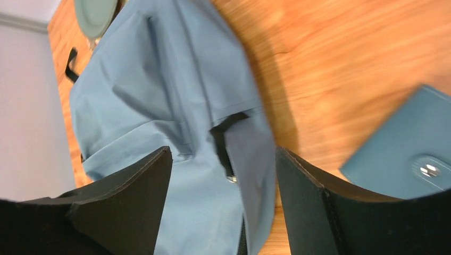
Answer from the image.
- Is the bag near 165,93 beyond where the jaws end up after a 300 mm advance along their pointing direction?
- No
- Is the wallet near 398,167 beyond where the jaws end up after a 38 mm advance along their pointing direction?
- No
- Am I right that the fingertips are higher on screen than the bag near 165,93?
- No.
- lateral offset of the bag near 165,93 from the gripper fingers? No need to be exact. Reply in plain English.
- Compared with the fingertips, the bag near 165,93 sits off to the side by 6 cm to the left.
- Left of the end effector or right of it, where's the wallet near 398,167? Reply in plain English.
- For alignment with the wallet near 398,167, the direction of travel is right.
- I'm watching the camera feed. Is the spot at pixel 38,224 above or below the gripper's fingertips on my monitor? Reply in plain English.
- In the image, the spot at pixel 38,224 is below the gripper's fingertips.
